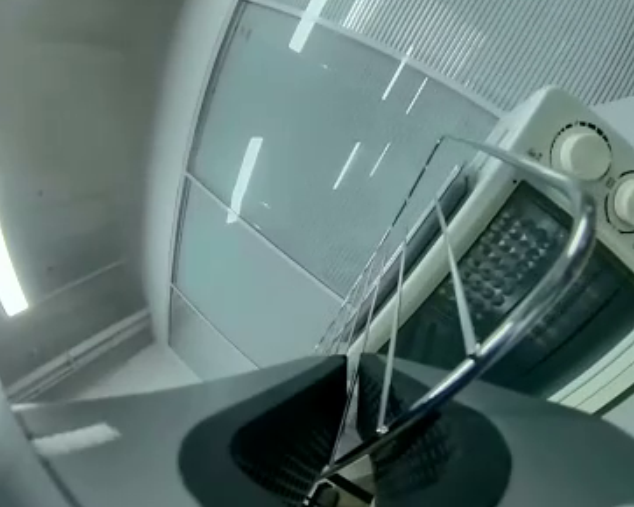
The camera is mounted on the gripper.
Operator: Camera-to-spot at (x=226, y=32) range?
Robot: 108.2 cm
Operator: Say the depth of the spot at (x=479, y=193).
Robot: 18.5 cm
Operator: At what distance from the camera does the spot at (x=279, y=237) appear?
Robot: 139.0 cm
